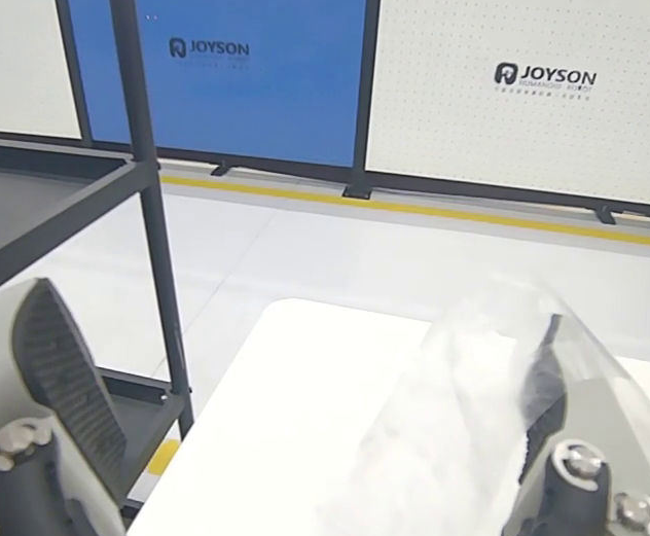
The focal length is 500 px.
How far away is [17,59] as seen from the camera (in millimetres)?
2436

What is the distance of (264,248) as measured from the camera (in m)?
1.956

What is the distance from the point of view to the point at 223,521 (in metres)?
0.294

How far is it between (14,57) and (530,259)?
2646 mm

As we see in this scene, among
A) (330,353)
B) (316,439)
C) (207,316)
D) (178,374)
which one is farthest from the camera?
(207,316)

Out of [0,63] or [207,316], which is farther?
[0,63]

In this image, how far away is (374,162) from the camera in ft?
7.920

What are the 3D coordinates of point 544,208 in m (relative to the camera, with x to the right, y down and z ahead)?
(1.067, -0.288, 2.448)

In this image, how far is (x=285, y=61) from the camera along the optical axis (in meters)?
2.265

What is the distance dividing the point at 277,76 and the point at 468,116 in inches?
34.81

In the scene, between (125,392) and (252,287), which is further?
(252,287)

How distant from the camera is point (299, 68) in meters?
2.266

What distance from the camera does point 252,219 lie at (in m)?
2.175

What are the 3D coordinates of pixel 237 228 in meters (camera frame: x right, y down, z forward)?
(-0.370, -0.165, 2.090)

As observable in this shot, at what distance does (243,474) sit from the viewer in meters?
0.325

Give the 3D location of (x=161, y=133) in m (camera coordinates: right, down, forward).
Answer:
(-0.835, -0.693, 2.520)

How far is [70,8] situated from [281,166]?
123.8 cm

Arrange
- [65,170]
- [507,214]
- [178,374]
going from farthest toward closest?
[507,214] → [178,374] → [65,170]

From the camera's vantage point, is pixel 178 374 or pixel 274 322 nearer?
pixel 274 322

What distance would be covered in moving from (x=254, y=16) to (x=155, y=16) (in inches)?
18.62

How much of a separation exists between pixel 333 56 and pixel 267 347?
6.705ft

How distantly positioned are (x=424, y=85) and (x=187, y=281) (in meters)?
1.348

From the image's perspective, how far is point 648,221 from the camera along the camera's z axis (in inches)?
94.38
